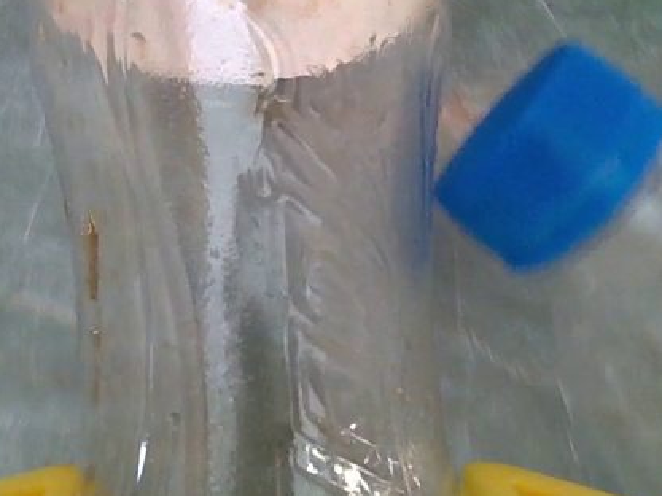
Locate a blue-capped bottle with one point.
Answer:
(552, 148)

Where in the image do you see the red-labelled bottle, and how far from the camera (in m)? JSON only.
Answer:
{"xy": [244, 275], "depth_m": 0.072}

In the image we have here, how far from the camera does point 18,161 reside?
0.400 ft

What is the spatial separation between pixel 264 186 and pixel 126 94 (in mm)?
20

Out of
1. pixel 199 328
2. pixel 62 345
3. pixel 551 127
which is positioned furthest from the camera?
pixel 62 345

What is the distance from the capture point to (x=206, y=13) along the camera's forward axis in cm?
7.3

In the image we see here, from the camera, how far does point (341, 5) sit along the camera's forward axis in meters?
0.078

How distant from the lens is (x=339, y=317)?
75mm

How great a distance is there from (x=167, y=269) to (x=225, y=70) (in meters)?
0.024

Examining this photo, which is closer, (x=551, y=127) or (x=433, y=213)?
(x=551, y=127)

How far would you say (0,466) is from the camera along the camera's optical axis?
0.113m

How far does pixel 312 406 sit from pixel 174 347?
0.058 feet

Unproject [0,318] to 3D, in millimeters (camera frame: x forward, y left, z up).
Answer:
(117, 65, -14)

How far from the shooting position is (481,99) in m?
0.138

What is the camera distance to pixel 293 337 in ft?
0.240

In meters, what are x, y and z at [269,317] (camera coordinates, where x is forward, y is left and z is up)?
(0.073, 0.007, -0.008)

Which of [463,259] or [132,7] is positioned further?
[463,259]

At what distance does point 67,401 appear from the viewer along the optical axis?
117 mm
